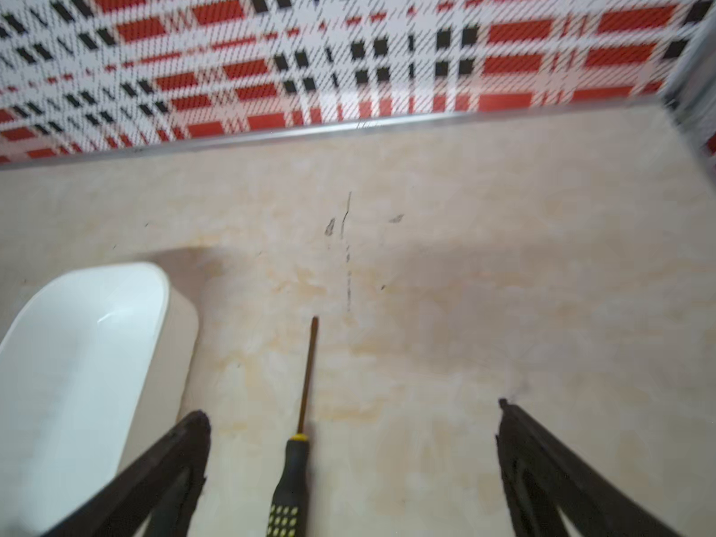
Between pixel (x=303, y=468) and the screwdriver at (x=290, y=483), how far is it? Give it in centimeters. Tell me briefly.
The distance of the screwdriver at (x=290, y=483) from pixel (x=303, y=468) is about 1.3 cm.
Find the bin and give the pixel.
(x=72, y=353)
